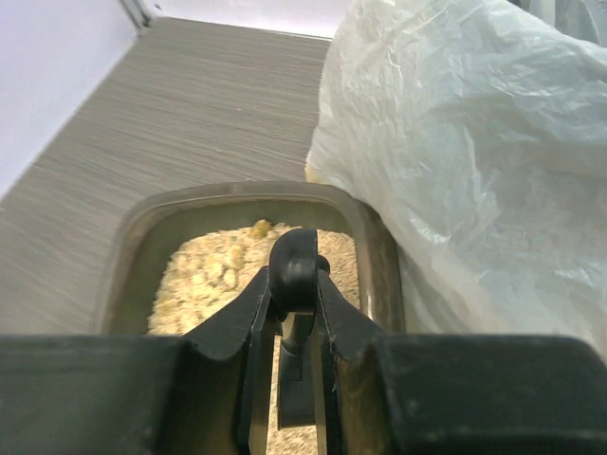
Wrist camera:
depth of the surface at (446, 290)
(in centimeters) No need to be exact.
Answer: 20 centimeters.
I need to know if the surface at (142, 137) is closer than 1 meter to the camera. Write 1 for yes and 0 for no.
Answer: 1
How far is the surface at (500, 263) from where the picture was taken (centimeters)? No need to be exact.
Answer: 18 centimeters.
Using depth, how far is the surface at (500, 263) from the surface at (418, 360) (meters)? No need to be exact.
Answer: 0.18 meters.
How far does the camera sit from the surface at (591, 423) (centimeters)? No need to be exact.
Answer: 3 centimeters.
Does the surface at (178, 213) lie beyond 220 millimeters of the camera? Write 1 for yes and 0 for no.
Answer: 1
